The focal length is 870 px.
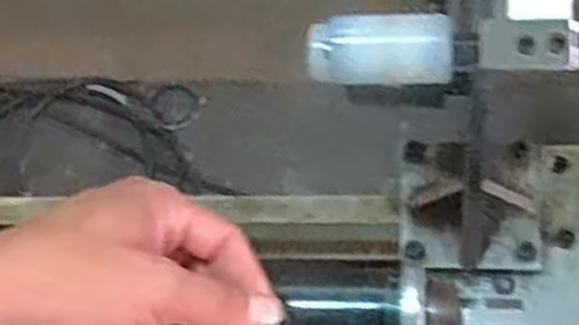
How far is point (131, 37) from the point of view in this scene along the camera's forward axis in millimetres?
1556

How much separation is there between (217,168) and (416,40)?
1.109 meters

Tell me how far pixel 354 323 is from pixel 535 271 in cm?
20.5

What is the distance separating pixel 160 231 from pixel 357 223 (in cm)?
36.1

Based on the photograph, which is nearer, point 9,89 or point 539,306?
point 539,306

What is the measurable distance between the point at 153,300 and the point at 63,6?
129.1cm

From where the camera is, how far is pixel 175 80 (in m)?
1.571

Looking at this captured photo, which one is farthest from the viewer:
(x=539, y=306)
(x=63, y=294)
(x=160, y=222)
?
(x=539, y=306)

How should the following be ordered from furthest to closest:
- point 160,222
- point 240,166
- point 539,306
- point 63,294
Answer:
point 240,166, point 539,306, point 160,222, point 63,294

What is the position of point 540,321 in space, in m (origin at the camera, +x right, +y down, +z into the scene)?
(0.172, 0.109, 0.591)

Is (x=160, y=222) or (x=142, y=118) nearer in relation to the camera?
(x=160, y=222)

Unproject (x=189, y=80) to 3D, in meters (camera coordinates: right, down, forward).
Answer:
(-0.180, -0.147, 1.573)

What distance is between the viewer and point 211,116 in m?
1.526

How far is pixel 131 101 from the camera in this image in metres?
1.560

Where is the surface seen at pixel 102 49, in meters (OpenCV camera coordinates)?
(-0.332, -0.201, 1.562)

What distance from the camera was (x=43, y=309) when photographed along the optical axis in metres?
0.320

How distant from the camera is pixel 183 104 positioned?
1537 mm

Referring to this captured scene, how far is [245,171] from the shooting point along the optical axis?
4.953ft

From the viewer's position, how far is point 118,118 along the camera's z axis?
1560mm

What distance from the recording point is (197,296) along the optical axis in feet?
1.161

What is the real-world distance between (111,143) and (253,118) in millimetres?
256

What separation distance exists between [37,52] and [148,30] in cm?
20.3

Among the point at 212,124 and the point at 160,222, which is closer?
the point at 160,222
